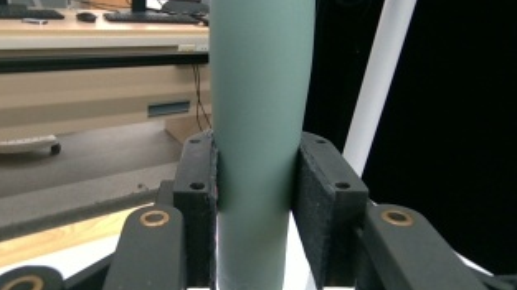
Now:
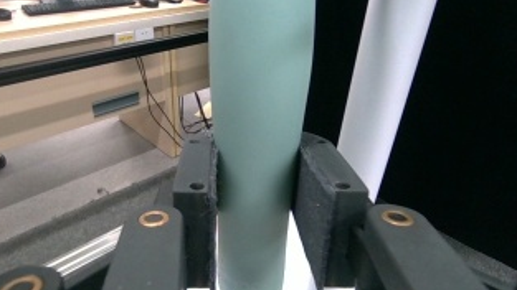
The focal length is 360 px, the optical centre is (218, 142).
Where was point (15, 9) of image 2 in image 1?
[98, 15]
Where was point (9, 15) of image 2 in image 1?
[93, 19]
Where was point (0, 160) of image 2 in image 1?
[56, 147]
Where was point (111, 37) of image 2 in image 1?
[175, 47]
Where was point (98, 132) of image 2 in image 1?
[144, 137]
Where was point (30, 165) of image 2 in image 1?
[81, 155]
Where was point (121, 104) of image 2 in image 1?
[172, 109]
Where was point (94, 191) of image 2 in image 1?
[135, 186]
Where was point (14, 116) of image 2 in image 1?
[82, 103]
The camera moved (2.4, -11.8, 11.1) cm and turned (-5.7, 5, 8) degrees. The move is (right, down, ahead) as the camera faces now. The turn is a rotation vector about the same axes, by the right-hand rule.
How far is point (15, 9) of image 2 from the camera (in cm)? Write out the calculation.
Same point in image 1: (98, 15)
Lens distortion: small
Corrected for the turn = (98, 15) rotated by (5.7, -5, -8) degrees = (36, -10)
Parallax in x = 36 - 15 = 21 px
Pixels from centre = 36 - 218 = -182 px
Depth = (focal length × move right - pixels from centre × move ahead) / parallax = (360 × 2.4 - (-182) × 11.1) / 21 = (864 - (-2020.2)) / 21 = 2884.2 / 21 = 137.3 cm
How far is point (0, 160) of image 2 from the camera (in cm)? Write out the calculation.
Same point in image 1: (56, 147)
Lens distortion: small
Corrected for the turn = (56, 147) rotated by (5.7, -5, -8) degrees = (16, 136)
Parallax in y = 136 - 160 = -24 px
Pixels from centre = 136 - 142 = -6 px
Depth = (focal length × move down - pixels from centre × move ahead) / parallax = (360 × (-11.8) - (-6) × 11.1) / (-24) = (-4248 - (-66.6)) / (-24) = -4181.4 / (-24) = 174.2 cm
